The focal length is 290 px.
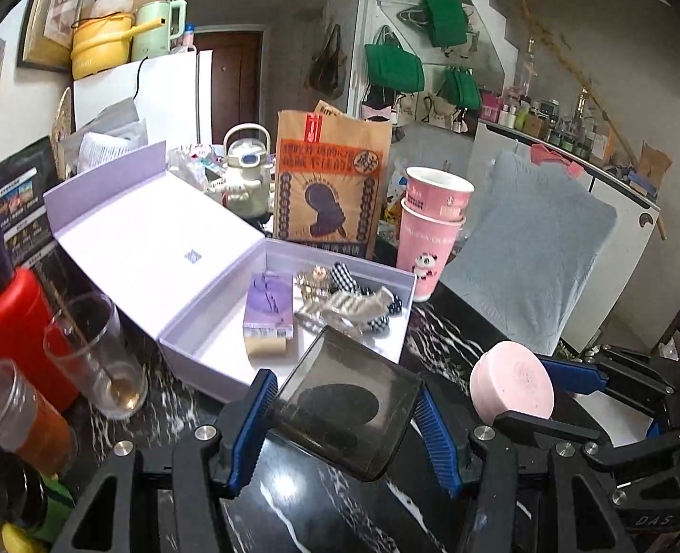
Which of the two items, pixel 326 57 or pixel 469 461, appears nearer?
pixel 469 461

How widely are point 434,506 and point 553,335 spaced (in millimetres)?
721

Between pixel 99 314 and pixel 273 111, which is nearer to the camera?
pixel 99 314

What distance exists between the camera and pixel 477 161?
153.3cm

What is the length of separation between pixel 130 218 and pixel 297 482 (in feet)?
1.194

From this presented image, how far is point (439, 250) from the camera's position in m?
0.357

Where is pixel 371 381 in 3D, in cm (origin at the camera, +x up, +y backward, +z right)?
(-3.5, -9.3, 1.1)

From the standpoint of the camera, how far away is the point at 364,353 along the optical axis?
99mm

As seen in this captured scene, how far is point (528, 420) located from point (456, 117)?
106.11 inches

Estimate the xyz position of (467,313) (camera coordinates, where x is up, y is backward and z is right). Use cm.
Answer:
(-5.2, -40.5, 19.1)

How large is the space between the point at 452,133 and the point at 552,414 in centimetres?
226.9

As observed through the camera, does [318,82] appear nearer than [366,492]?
No

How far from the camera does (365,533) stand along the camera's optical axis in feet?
0.544

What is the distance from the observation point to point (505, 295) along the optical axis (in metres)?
0.778

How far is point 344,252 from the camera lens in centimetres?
44.3

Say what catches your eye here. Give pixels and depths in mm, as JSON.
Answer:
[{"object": "box", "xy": [199, 372], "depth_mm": 240}, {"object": "dark case", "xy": [350, 401], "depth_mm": 87}]

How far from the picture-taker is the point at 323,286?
37.3 cm

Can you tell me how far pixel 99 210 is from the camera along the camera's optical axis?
11.34 inches
